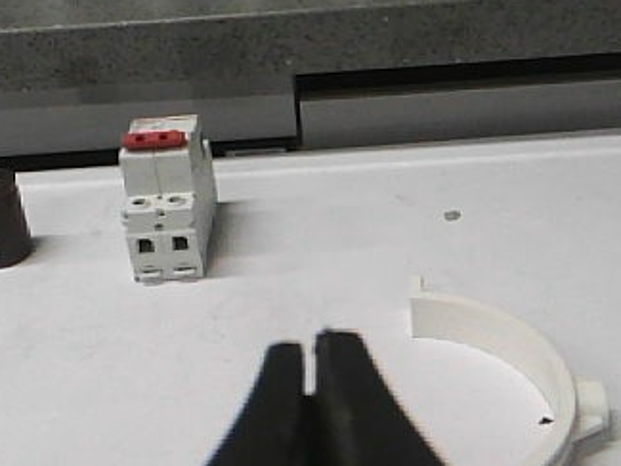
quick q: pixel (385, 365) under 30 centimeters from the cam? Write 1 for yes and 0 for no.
0
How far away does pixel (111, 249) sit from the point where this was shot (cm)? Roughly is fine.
51 centimeters
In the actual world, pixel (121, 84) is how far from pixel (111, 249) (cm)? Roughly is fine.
11 centimeters
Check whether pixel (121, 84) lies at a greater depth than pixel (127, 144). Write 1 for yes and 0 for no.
1
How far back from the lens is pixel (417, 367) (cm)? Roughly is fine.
41 centimeters
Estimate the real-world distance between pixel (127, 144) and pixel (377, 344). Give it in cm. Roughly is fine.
16 centimeters
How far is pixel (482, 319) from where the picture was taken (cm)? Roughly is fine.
41 centimeters
